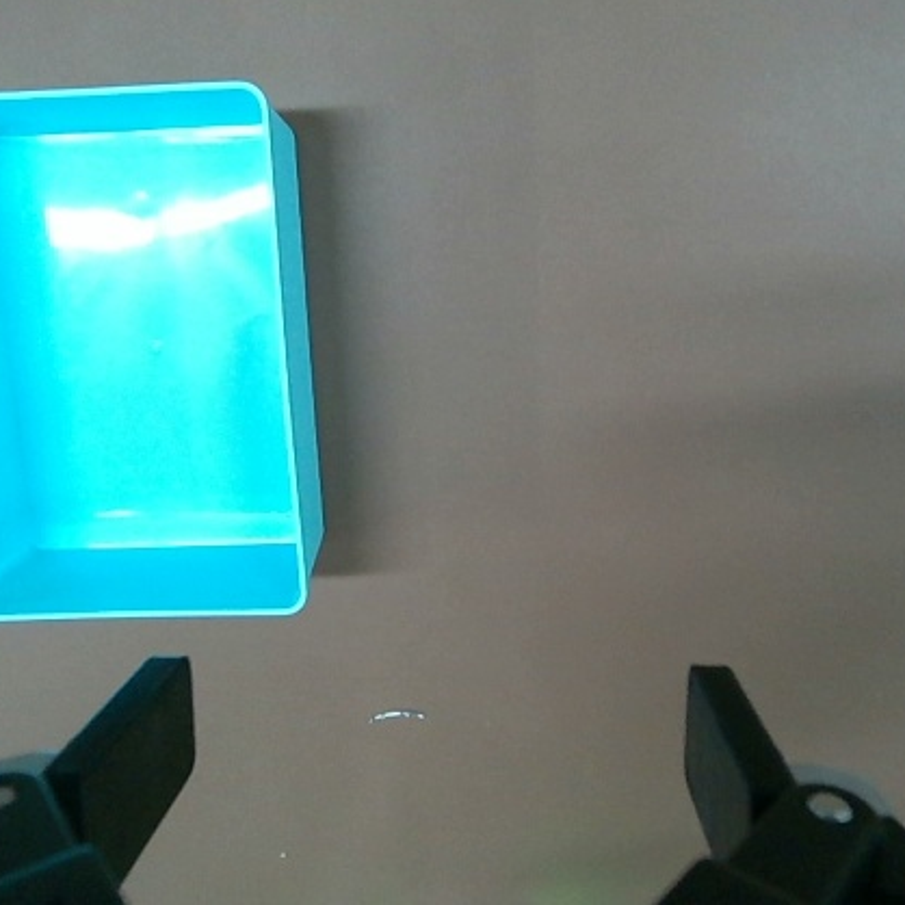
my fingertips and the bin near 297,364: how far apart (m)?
roughly 0.426 metres
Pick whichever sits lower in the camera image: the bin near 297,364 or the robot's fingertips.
the robot's fingertips
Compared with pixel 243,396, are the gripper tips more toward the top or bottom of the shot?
bottom
